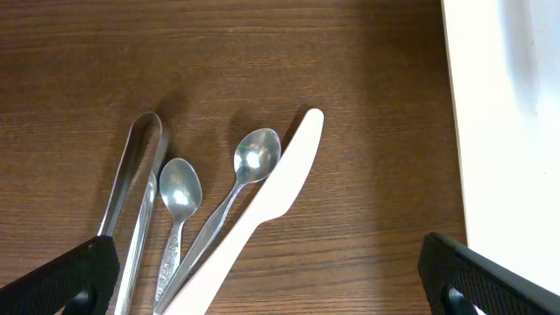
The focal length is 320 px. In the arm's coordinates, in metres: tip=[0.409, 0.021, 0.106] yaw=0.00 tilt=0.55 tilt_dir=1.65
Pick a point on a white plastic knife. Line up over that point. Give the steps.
White plastic knife: pixel (280, 182)
Where the gripper would land: (276, 207)
Offset right in the image ≈ 0.002 m
Offset up in the image ≈ 0.016 m
Image right, in the arm's axes = (cos(yaw), sin(yaw)) = (cos(0.00), sin(0.00)) = (1.000, 0.000)
Image up, in the arm's axes = (-sin(yaw), cos(yaw)) = (0.000, 1.000)
Move = offset right × image right + offset up × image up = 0.002 × (1.000, 0.000) + 0.016 × (0.000, 1.000) = (0.002, 0.016) m
New position = tip + move = (0.409, 0.021) + (0.002, 0.016) = (0.411, 0.037) m
Distance to move = √(0.002² + 0.016²) = 0.016 m
Lined up before moving (within 0.02 m)? 0.016 < 0.02, so yes
